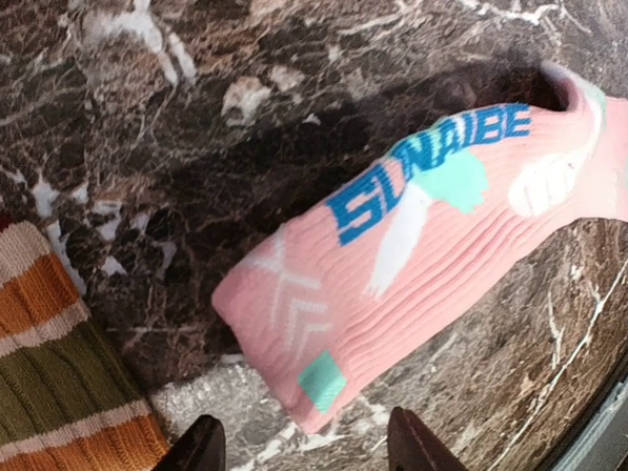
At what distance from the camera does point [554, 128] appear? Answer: Roughly 11.7cm from the viewpoint.
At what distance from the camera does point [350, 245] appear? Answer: Roughly 9.2cm from the viewpoint.
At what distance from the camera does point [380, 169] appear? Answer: Roughly 9.1cm from the viewpoint.
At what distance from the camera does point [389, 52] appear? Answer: Roughly 11.8cm from the viewpoint.
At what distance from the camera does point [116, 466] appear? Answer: Roughly 9.0cm from the viewpoint.
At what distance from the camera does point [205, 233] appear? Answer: Roughly 10.3cm from the viewpoint.
